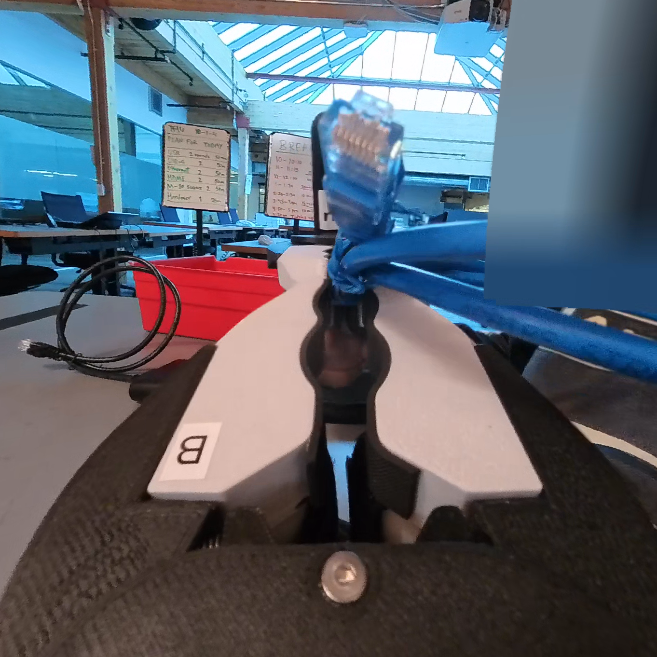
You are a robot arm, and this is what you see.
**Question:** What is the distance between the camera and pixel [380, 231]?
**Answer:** 0.085 m

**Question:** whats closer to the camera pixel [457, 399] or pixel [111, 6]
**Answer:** pixel [457, 399]

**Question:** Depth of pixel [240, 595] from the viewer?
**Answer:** 0.050 m

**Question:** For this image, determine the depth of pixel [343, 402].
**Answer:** 0.339 m

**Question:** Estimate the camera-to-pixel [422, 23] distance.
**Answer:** 3.644 m

